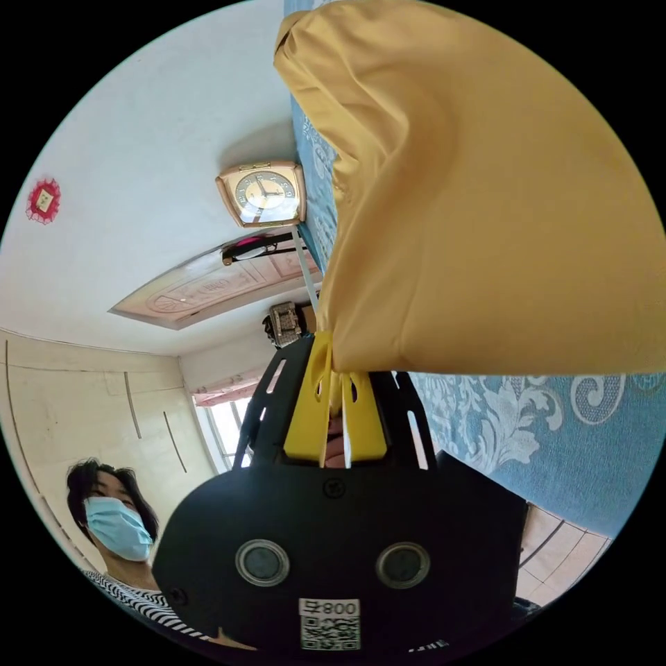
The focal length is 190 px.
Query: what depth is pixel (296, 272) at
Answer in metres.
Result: It's 2.27 metres away.
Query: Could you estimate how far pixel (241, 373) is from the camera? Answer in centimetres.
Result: It's 346 centimetres away.
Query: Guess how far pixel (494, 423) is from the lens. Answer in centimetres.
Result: It's 15 centimetres away.
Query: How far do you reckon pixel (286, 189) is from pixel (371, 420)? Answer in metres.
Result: I'd say 1.18 metres.
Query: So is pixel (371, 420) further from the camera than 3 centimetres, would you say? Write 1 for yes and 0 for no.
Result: 1
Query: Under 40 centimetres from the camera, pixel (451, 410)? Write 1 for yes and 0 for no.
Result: 1
